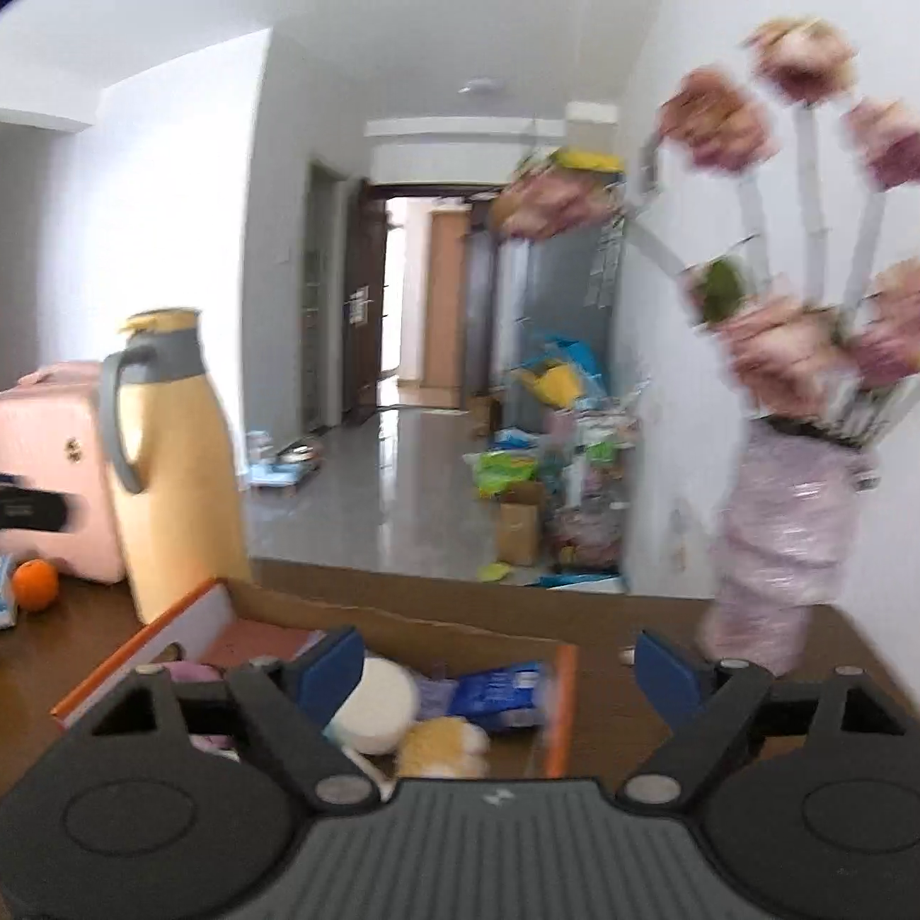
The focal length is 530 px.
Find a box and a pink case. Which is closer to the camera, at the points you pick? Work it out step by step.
Box: at (521, 506), depth ≈ 215.3 cm
Pink case: at (61, 400), depth ≈ 41.5 cm
Compare the depths: 41.5 < 215.3
Closer: pink case
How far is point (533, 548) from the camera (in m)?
2.197
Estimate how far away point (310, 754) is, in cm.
6.7
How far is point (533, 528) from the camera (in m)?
2.164
